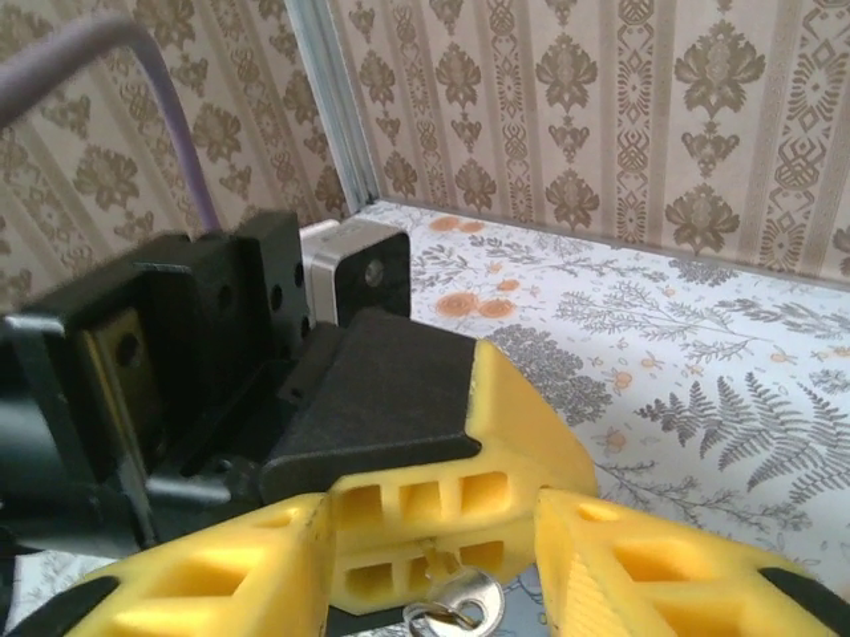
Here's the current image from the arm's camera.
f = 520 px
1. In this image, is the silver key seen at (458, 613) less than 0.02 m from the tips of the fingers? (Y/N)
N
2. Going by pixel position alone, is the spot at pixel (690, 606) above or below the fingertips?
below
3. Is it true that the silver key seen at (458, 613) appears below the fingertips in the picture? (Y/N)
Y
